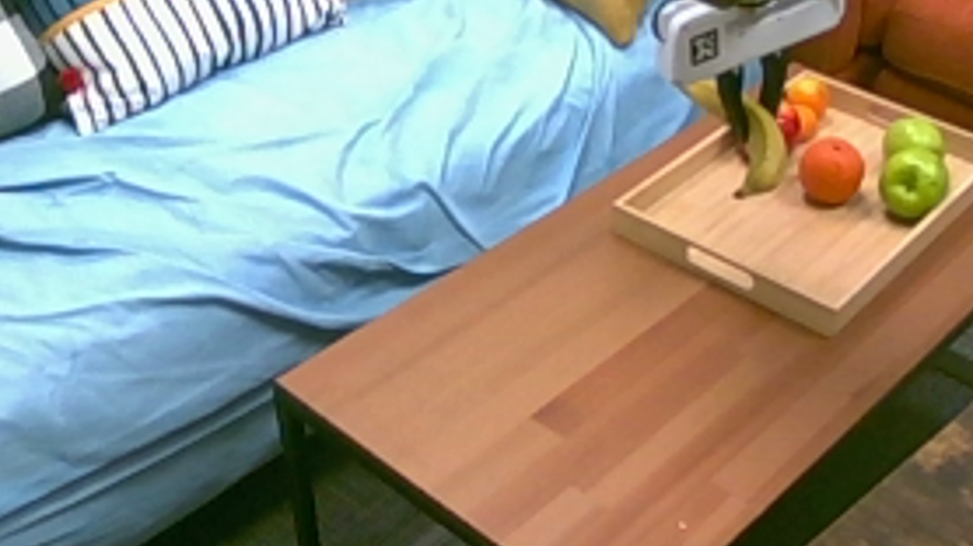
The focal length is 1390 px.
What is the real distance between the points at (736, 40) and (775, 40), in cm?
4.6
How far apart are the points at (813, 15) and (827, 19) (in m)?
0.02
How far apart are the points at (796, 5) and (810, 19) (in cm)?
2.4
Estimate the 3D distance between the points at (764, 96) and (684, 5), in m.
0.17
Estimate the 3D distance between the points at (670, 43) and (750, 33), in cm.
8.5
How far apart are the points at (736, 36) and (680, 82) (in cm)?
7.0
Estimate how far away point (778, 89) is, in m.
1.40
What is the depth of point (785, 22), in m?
1.35
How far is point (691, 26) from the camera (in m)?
1.29
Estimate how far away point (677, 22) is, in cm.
129.5
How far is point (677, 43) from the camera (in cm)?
129.9
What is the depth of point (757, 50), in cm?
134.9
